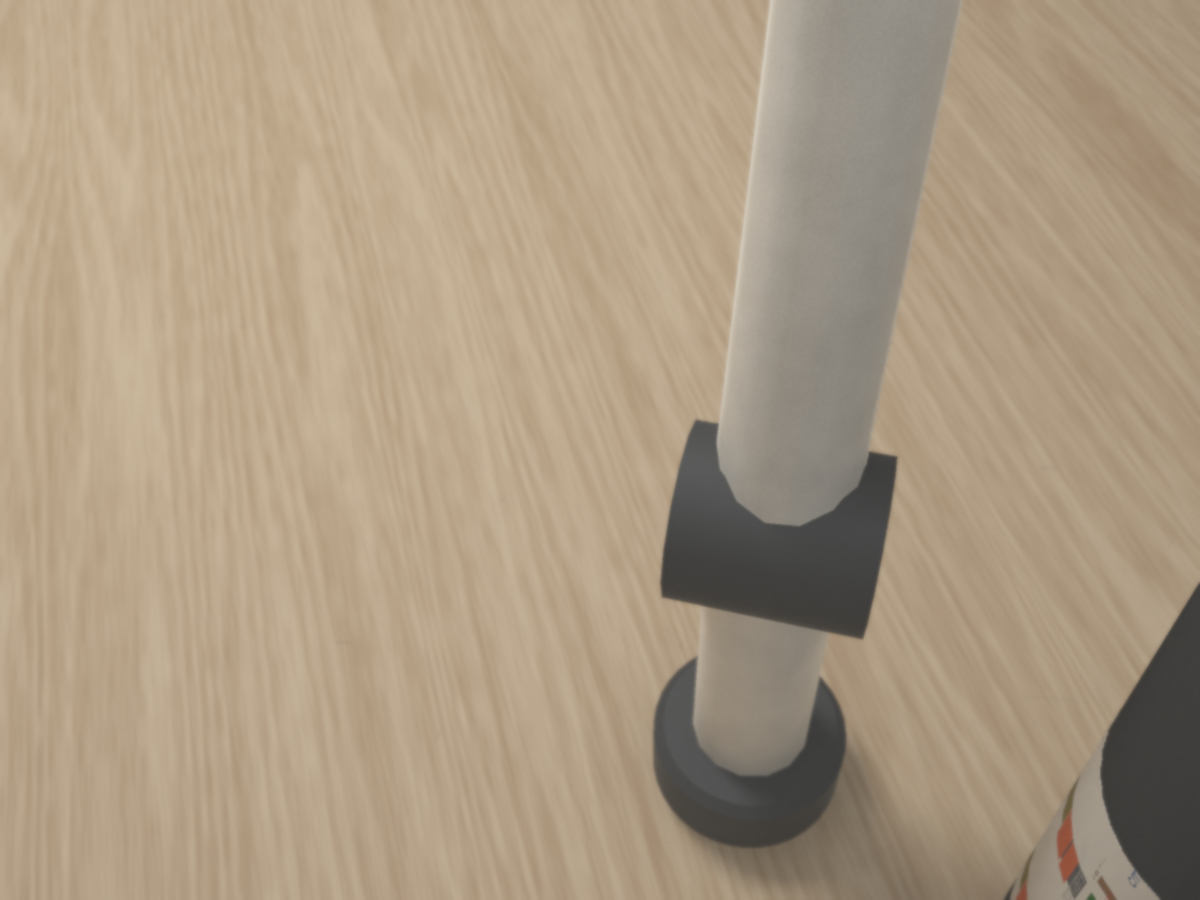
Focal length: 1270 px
* **estimated 3D distance, the spot at pixel (782, 716) to the spot at pixel (715, 698) (inches):** 1
* **distant one of the spot at pixel (650, 617), the spot at pixel (715, 698):** spot at pixel (650, 617)
* **more distant of the spot at pixel (641, 575) / the spot at pixel (723, 630):** spot at pixel (641, 575)
* **the spot at pixel (660, 515) to the spot at pixel (650, 617) dist (inches):** 2
* **estimated depth of the spot at pixel (660, 515) (inches):** 24
* **the spot at pixel (782, 716) depth from viewpoint (inches):** 18
